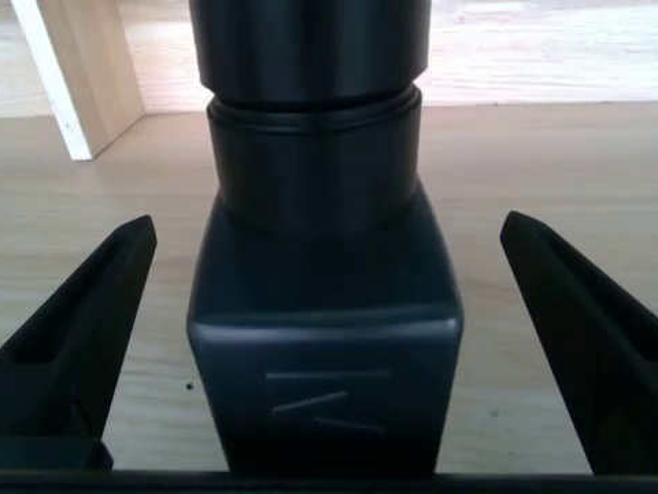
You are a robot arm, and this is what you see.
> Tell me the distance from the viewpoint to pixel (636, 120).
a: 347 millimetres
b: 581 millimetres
a
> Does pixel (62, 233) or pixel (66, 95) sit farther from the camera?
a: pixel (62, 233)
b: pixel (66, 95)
b
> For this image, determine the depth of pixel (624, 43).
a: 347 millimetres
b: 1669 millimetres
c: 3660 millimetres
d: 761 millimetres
a
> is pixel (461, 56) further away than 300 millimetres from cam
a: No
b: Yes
b
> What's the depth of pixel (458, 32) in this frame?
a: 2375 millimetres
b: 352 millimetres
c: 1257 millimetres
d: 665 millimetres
b
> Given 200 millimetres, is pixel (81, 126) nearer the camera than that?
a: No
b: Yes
a
